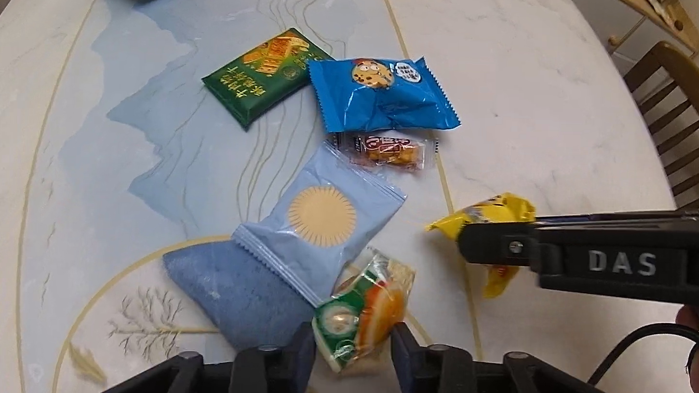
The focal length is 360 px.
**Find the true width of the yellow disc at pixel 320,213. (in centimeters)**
Roughly 3.6 centimeters.

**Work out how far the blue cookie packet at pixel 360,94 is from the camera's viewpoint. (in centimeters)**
Roughly 19.6 centimeters.

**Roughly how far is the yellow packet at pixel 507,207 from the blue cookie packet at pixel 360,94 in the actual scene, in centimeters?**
Roughly 10.3 centimeters.

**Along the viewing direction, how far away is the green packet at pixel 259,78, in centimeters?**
Roughly 21.3 centimeters.

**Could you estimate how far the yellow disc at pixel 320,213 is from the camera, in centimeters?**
Roughly 19.1 centimeters.

